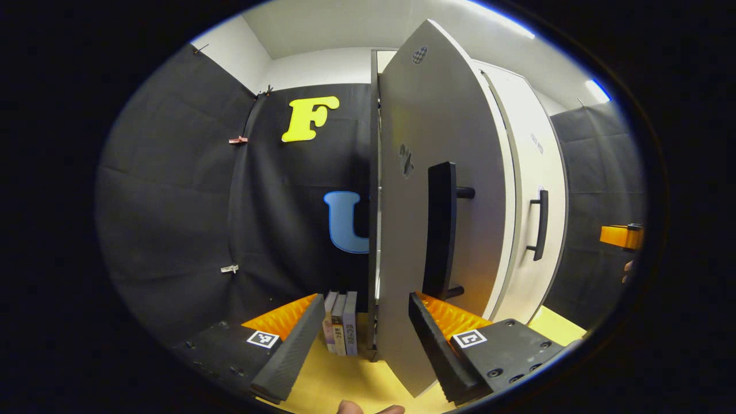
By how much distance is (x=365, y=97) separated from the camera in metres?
0.87

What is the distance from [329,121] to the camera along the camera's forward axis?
851mm

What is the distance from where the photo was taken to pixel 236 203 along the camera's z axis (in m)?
0.73

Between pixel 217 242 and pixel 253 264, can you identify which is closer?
pixel 217 242

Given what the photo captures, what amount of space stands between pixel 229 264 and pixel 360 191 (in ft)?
2.57

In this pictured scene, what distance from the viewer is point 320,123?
846mm

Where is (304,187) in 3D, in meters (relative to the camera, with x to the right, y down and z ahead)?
(-0.295, -0.119, 0.833)

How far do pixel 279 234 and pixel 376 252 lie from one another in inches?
25.05

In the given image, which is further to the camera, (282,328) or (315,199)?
(315,199)

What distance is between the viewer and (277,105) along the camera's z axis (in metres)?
0.81

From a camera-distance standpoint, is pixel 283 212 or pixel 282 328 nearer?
pixel 282 328

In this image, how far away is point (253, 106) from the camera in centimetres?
76.4

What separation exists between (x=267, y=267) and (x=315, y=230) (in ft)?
1.15

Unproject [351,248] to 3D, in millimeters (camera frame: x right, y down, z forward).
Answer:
(-71, 207, 845)

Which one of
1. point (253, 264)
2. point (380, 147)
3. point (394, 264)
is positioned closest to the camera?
point (394, 264)

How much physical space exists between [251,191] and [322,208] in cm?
38.2

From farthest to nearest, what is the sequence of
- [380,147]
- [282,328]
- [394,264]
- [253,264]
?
[253,264]
[380,147]
[394,264]
[282,328]

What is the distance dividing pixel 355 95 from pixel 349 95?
1.31 inches

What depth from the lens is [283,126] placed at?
816mm

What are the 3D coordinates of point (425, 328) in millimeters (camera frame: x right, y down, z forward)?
(37, 84, 88)

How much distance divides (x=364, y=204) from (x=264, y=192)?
1.637 feet

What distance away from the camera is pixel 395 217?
0.30 metres

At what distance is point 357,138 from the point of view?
86.3 cm
